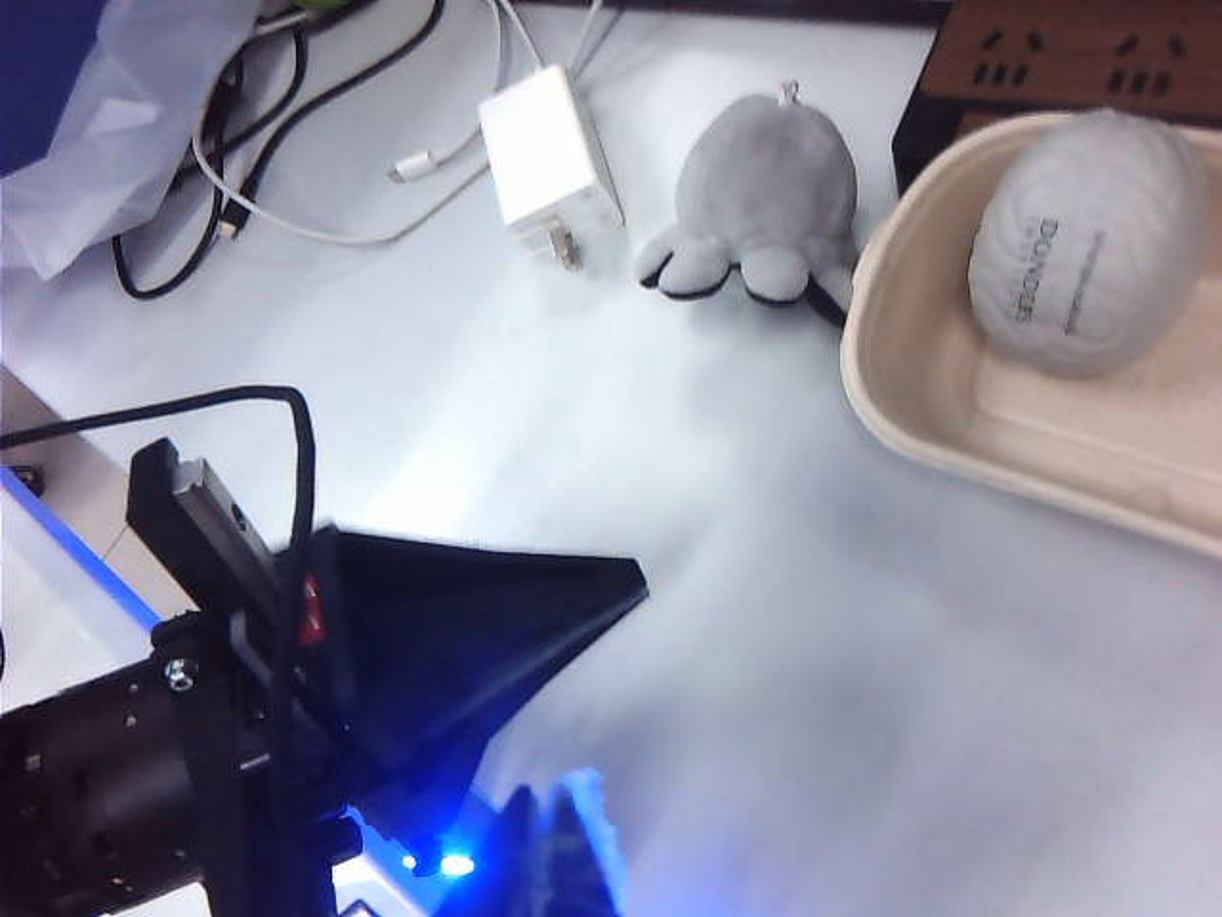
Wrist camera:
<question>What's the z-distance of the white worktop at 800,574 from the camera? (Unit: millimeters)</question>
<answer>296 mm</answer>
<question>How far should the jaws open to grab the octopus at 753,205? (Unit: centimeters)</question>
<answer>5.8 cm</answer>
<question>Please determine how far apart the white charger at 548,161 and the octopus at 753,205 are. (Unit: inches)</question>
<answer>4.5 in</answer>
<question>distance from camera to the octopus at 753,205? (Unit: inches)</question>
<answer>10.7 in</answer>
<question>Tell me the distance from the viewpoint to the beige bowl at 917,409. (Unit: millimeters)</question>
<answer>284 mm</answer>
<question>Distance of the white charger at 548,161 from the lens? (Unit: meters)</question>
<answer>0.354 m</answer>
